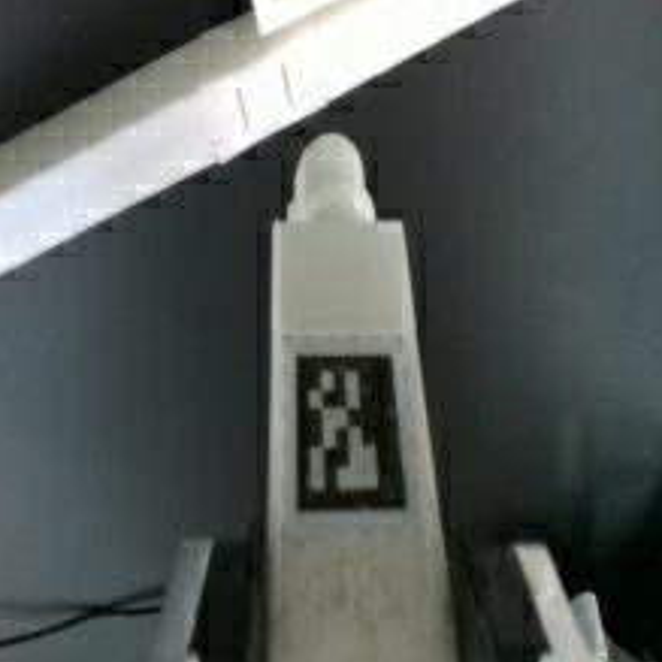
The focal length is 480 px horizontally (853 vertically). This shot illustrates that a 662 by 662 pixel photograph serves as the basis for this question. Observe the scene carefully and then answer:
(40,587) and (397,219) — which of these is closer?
(397,219)

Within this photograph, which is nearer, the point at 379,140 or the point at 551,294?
the point at 379,140

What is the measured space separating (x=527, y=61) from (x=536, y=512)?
25.6 centimetres

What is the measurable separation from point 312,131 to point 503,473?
24.4 centimetres

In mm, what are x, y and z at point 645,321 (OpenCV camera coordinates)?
(230, -4, 348)

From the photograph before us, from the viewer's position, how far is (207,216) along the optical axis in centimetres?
26.0

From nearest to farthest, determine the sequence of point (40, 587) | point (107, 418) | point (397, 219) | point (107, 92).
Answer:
point (107, 92), point (397, 219), point (107, 418), point (40, 587)

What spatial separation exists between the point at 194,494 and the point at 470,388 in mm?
204

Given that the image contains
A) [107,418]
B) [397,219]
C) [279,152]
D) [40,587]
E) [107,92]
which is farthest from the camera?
[40,587]

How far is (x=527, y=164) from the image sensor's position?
278mm

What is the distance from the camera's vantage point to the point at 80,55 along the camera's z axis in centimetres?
21.7

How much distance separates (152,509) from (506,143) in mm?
274

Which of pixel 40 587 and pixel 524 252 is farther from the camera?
pixel 40 587

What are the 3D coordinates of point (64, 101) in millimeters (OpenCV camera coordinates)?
(-124, -60, 224)

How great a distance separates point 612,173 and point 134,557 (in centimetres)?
36.1

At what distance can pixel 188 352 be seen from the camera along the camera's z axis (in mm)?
295

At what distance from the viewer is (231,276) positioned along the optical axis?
0.912ft

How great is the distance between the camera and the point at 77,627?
386 mm

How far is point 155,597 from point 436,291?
0.262 m

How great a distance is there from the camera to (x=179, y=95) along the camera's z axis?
20.5 cm

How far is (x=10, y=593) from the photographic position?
14.03 inches

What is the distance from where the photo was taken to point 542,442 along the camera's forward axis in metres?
0.386

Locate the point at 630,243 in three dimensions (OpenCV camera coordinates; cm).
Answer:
(19.8, -3.3, 31.5)
